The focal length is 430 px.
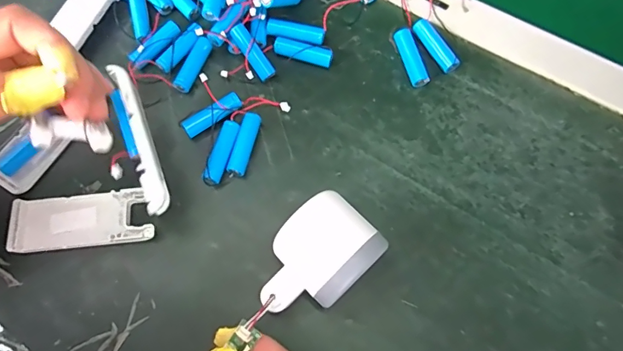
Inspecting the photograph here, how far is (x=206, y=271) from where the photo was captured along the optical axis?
1.032ft

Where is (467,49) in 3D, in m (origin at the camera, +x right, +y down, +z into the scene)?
(0.133, -0.108, 0.379)

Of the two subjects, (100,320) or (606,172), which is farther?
(606,172)

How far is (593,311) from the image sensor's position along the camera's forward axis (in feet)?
1.026

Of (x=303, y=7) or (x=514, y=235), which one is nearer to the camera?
(x=514, y=235)

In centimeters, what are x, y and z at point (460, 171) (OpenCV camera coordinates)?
(11.4, -0.3, 34.4)

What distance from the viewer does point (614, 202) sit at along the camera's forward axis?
33.8 cm

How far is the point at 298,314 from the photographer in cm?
30.8

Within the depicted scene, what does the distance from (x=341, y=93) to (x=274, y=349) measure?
0.205 m

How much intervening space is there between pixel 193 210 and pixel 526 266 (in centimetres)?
24.6

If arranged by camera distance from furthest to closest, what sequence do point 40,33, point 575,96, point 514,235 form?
point 575,96, point 514,235, point 40,33

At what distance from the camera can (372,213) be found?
13.02 inches

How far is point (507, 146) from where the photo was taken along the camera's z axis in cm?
35.1

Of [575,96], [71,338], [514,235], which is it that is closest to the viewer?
[71,338]

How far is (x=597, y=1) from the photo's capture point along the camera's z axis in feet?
1.881

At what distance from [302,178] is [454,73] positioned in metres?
0.158

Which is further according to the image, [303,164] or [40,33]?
[303,164]

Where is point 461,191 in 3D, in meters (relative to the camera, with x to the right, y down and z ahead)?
(0.113, 0.012, 0.339)

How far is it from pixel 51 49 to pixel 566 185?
35.7 cm

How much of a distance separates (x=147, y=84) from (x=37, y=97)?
16.1cm

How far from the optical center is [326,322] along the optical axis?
305 millimetres

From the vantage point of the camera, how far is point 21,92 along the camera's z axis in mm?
203

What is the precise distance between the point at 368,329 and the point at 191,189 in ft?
0.541
